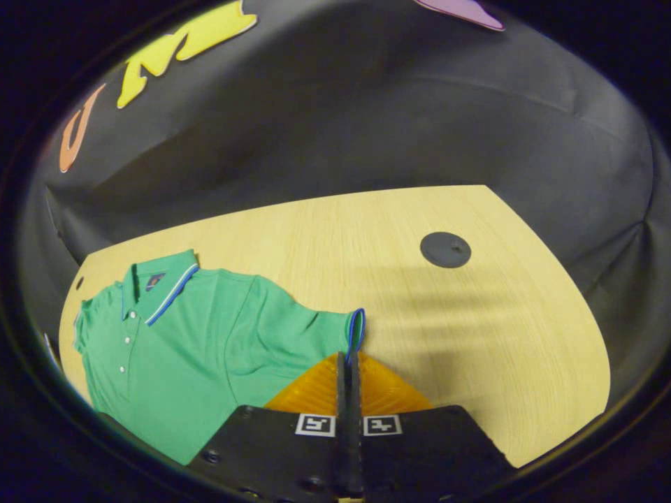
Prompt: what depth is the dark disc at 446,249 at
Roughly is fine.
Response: 8 inches

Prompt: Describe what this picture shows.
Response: A gripper with orange fingers is at the sleeve of a green polo shirt lying on a light wooden table, with a black backdrop and colourful cut-out shapes behind it.

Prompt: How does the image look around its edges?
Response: Dark and curved, like a fisheye view

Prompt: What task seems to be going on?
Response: Handling or folding a shirt

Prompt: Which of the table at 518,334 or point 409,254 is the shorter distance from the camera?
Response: the table at 518,334

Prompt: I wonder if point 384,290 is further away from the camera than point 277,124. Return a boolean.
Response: false

